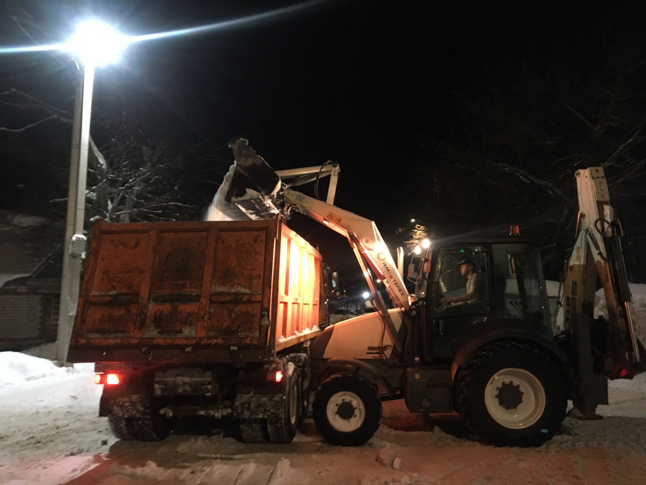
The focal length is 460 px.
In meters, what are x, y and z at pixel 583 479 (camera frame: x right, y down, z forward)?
(2.57, 2.33, 4.52)

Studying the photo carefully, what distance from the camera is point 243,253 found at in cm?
518

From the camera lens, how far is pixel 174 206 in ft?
61.5

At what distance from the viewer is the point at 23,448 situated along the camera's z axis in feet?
18.2

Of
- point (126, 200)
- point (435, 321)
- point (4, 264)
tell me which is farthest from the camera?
point (4, 264)

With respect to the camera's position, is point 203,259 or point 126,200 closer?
point 203,259

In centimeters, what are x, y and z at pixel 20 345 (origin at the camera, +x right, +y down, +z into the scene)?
(-1125, 384, 1705)

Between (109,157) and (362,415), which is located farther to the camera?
(109,157)

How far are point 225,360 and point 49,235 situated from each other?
2106 cm

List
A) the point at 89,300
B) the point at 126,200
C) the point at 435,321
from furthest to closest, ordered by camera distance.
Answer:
the point at 126,200, the point at 435,321, the point at 89,300

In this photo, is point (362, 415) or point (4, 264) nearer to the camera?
point (362, 415)

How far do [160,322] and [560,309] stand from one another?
5823mm

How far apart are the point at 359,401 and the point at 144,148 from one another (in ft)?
48.6

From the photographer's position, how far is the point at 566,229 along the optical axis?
53.6 ft

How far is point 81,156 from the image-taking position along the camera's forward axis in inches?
429

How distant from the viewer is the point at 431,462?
5047 millimetres

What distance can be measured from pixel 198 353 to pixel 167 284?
34.0 inches

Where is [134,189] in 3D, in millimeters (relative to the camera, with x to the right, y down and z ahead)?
(-7006, -1979, 17016)

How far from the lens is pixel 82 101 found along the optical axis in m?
11.1

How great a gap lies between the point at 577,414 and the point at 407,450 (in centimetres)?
235

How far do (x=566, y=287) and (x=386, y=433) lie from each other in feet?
11.4

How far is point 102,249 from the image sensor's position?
536cm

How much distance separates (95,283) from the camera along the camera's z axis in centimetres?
523
